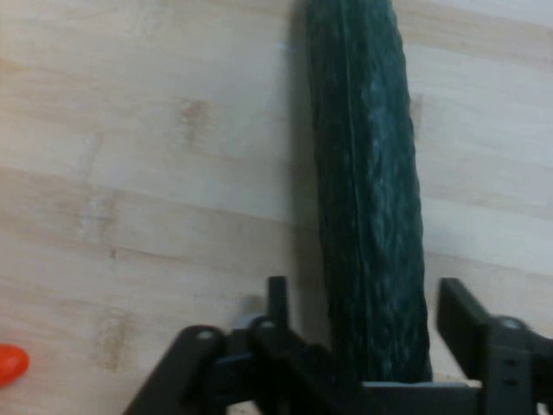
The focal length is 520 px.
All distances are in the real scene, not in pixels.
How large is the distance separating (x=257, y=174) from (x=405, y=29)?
0.325ft

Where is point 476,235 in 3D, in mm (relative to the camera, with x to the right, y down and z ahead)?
(86, 12, 227)

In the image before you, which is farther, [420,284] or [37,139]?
[37,139]

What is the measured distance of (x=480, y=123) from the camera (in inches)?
9.39

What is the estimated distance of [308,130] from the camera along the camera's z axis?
0.233 meters

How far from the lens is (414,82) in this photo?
24.1 centimetres

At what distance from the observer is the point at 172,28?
24.0cm

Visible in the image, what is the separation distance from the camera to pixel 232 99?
23.4 centimetres

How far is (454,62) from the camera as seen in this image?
0.802ft

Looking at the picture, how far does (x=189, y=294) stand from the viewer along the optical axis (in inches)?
8.47

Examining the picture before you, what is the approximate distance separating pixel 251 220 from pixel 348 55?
78 mm

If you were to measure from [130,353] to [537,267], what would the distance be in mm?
173

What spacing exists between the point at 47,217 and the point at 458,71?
0.632ft

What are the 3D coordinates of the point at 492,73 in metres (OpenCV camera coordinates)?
(0.099, -0.062, 0.244)

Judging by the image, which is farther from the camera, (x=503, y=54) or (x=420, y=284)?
(x=503, y=54)

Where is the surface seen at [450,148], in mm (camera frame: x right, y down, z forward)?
(78, -26, 235)

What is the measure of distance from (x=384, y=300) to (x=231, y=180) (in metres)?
0.085

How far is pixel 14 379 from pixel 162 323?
0.056 m

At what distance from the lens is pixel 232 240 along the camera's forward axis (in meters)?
0.221

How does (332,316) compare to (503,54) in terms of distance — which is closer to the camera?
(332,316)

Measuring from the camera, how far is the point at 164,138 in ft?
0.751
